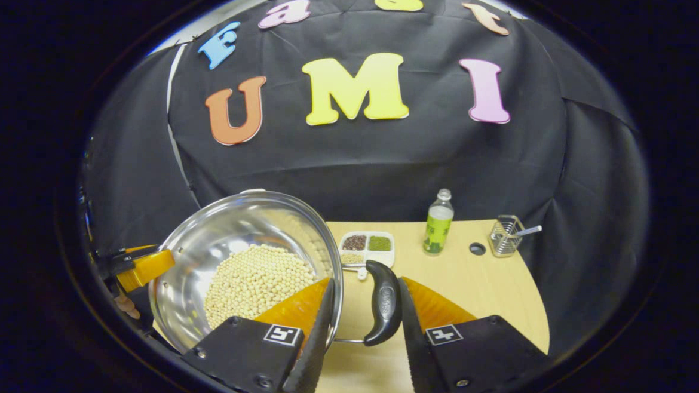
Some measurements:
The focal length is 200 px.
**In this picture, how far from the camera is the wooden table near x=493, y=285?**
33.2 cm

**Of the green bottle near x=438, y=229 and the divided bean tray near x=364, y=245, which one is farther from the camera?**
The divided bean tray

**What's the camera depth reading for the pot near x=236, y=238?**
23.2 cm

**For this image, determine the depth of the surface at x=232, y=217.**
22.9 cm

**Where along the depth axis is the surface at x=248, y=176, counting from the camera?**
74.8 cm

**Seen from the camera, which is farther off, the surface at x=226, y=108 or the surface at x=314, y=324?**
The surface at x=226, y=108

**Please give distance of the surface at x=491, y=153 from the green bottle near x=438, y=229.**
44.9 cm

